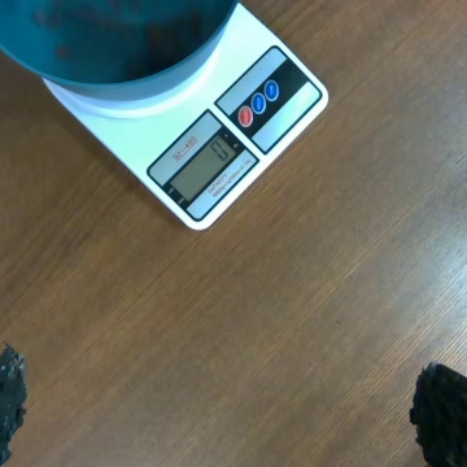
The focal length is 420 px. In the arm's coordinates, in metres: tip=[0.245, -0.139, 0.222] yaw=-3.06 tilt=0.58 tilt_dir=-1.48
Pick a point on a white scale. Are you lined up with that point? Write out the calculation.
White scale: at (197, 138)
Spot straight below the gripper: (225, 314)
Offset right in the image ≈ -0.022 m
Offset up in the image ≈ 0.132 m
Image right, in the arm's axes = (cos(yaw), sin(yaw)) = (cos(-3.06), sin(-3.06)) = (-0.997, -0.082)
Image up, in the arm's axes = (-sin(yaw), cos(yaw)) = (0.082, -0.997)
Move = offset right × image right + offset up × image up = -0.022 × (-0.997, -0.082) + 0.132 × (0.082, -0.997) = (0.033, -0.130) m
New position = tip + move = (0.245, -0.139) + (0.033, -0.130) = (0.278, -0.269) m
Distance to move = √(0.033² + (-0.130)²) = 0.134 m
Lined up (within 0.02 m)? 0.134 ≥ 0.02, so no
